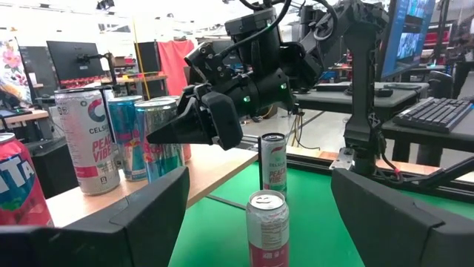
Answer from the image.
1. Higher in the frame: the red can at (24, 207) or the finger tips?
the finger tips
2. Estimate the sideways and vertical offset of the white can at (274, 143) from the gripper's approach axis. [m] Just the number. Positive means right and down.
(0.064, 0.138)
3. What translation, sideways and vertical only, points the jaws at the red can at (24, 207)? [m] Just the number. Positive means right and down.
(-0.228, 0.094)
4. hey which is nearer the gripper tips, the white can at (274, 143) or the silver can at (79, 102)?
silver can
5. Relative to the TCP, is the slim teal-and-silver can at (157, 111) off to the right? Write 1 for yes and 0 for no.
0
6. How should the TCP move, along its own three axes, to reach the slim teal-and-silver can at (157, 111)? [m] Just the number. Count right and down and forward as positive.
(-0.116, 0.021, 0.204)
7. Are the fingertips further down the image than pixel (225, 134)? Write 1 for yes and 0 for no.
1
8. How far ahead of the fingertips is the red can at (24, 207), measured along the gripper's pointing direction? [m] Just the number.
0.103
